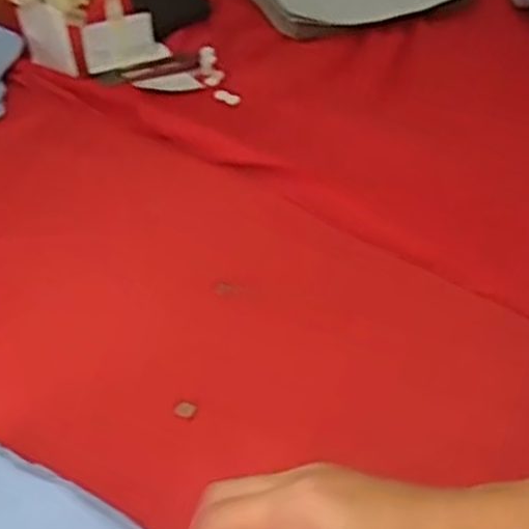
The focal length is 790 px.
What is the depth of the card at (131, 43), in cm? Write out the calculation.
Edge pixels: (86, 70), (170, 50)
True span ≈ 7.4 cm
Span in the image = √((170 − 86)² + (70 − 50)²) = 86 px
Distance = focal length × true span ÷ span in the image = 790 × 7.4 ÷ 86 = 68.0 cm
